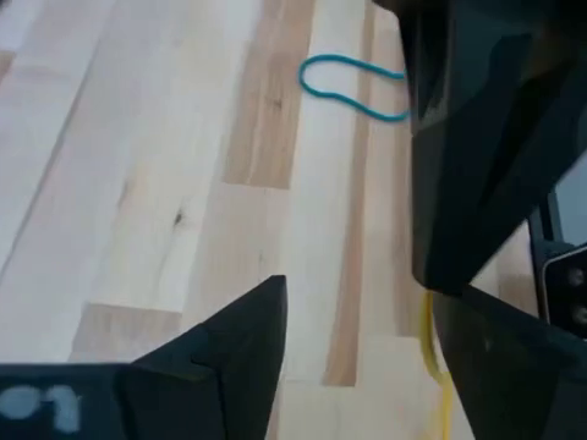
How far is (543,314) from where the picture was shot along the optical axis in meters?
0.194

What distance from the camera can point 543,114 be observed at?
0.236 feet

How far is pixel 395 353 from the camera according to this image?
0.626 feet

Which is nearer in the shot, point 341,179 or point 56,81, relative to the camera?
point 341,179

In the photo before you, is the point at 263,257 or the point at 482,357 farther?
the point at 263,257

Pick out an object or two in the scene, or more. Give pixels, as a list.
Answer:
- teal band (350, 88)

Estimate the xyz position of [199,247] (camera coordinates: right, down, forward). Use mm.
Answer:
(-48, 14, 211)

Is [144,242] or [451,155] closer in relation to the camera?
[451,155]

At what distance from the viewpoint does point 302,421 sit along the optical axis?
7.04 inches

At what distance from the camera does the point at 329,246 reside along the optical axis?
0.700 ft

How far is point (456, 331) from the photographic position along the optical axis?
87 mm

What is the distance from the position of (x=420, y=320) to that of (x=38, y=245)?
197 mm

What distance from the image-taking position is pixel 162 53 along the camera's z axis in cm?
26.5

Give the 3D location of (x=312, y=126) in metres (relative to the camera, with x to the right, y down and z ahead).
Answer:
(0.012, -0.058, 0.245)

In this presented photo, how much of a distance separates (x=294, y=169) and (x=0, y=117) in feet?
0.557

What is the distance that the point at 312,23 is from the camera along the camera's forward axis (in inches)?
11.14

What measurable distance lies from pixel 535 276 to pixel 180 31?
0.891 ft

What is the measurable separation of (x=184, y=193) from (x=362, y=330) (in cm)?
12.1
